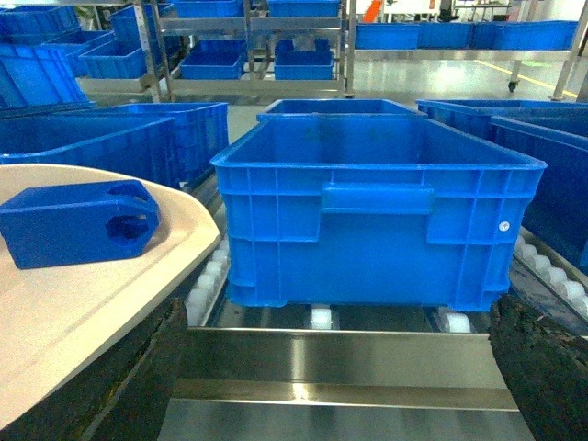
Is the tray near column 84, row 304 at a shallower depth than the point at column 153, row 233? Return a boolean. True
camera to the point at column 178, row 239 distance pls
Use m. Roughly 0.278 meters
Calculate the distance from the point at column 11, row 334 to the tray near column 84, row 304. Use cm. Roughly 3.7 centimeters
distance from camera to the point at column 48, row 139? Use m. Roughly 0.816 meters
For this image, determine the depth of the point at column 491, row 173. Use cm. Roughly 34.3 centimeters
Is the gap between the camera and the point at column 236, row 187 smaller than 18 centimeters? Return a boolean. False
